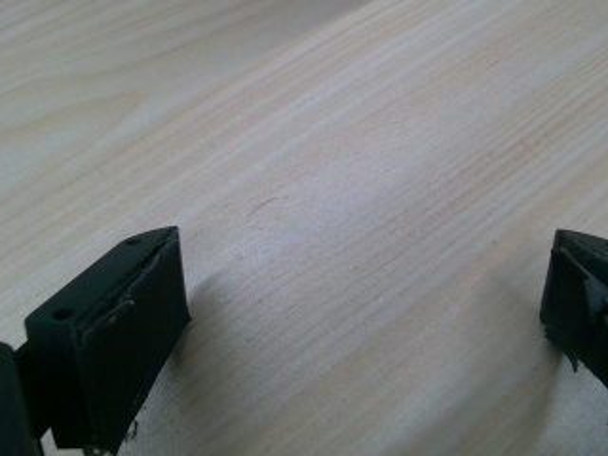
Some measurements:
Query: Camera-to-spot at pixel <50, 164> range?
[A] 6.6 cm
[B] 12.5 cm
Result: [B] 12.5 cm
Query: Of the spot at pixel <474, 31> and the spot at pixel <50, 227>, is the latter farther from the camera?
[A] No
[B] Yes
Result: [A] No
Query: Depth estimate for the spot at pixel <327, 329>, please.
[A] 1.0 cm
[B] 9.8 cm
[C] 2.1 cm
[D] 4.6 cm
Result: [B] 9.8 cm
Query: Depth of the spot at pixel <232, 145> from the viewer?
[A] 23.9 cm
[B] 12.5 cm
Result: [B] 12.5 cm
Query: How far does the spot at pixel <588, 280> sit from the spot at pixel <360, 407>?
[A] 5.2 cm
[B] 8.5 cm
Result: [A] 5.2 cm
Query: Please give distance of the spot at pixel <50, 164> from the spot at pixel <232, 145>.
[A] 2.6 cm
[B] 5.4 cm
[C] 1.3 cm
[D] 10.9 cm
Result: [B] 5.4 cm
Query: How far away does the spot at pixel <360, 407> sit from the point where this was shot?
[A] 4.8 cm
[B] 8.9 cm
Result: [B] 8.9 cm
